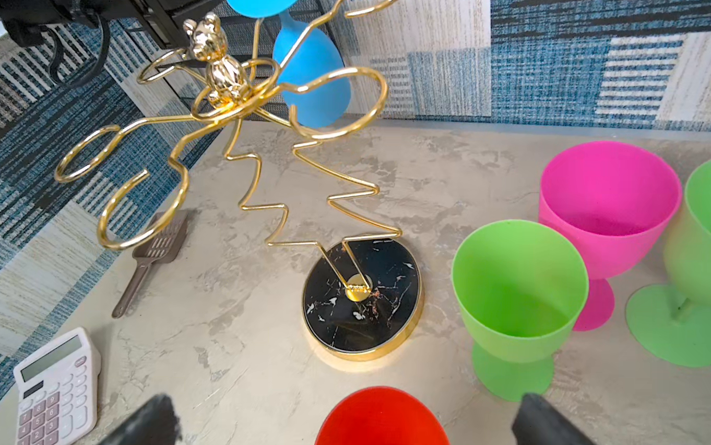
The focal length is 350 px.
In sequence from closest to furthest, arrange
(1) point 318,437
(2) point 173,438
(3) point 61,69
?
(2) point 173,438 → (1) point 318,437 → (3) point 61,69

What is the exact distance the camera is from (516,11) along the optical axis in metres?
0.463

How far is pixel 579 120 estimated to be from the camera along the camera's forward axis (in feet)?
1.742

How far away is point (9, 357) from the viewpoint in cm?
60.7

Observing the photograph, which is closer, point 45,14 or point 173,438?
point 173,438

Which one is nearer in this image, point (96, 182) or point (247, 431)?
point (247, 431)

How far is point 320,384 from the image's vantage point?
407 mm

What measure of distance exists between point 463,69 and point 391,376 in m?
0.432

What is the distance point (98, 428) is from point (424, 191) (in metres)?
0.537

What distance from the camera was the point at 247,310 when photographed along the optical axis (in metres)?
0.499

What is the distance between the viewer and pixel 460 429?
343 mm

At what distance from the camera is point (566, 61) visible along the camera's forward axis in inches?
18.92

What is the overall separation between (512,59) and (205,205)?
56.8 centimetres

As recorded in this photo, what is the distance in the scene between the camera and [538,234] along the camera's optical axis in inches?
10.15

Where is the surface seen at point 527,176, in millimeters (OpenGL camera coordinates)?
(233, 59, -485)

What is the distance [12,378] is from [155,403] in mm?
803

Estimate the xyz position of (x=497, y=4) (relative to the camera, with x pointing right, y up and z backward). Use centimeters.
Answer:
(18.5, 26.8, -46.5)

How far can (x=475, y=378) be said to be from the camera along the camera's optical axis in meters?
0.364

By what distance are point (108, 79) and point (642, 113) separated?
2.932 ft

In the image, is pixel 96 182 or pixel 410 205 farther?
pixel 96 182

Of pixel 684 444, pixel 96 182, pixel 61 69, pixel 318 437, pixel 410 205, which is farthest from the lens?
pixel 96 182

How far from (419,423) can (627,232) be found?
0.232 m

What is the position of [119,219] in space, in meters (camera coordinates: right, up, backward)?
(-0.497, 0.006, -0.727)
